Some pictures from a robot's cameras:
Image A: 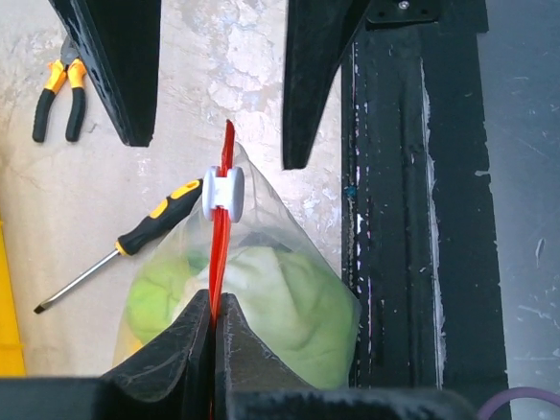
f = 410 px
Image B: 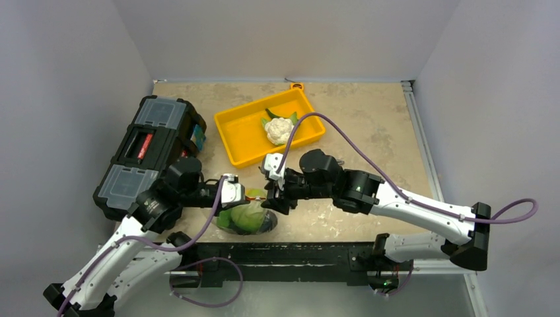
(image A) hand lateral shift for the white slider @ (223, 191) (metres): right 0.003
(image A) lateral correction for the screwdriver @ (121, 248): left
